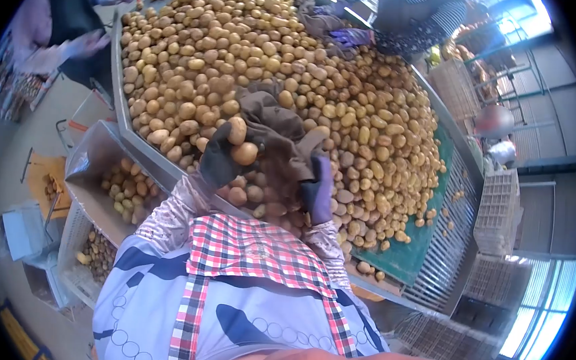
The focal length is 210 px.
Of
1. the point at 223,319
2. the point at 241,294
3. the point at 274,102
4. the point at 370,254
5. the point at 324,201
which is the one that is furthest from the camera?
the point at 370,254

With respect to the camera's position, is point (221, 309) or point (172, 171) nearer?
point (221, 309)

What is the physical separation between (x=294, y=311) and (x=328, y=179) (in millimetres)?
284

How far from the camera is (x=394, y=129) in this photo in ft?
1.743

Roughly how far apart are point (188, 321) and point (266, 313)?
0.281 feet

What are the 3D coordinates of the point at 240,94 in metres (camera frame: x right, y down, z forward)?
(-0.129, -0.238, 0.525)

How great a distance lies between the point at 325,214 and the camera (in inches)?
17.02

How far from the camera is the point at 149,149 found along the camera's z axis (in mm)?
431

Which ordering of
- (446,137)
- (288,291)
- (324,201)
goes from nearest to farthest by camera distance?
(288,291) → (324,201) → (446,137)

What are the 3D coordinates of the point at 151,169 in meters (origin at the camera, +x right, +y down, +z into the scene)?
(-0.419, -0.033, 0.528)

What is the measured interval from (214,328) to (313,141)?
0.405m

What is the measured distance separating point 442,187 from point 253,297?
3.560 ft

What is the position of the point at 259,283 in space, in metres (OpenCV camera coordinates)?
(-0.033, 0.121, 0.218)

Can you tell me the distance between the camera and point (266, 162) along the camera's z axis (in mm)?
540

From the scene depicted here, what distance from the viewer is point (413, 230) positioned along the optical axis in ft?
2.504

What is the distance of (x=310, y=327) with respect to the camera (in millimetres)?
190

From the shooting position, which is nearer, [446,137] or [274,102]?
[274,102]

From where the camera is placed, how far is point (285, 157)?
46.6cm

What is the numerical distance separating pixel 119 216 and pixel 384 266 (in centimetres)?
104.7

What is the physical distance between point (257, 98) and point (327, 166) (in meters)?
0.259

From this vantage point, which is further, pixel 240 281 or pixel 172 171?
pixel 172 171

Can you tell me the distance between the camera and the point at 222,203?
48.8cm

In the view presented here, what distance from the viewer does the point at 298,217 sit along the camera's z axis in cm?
57.0
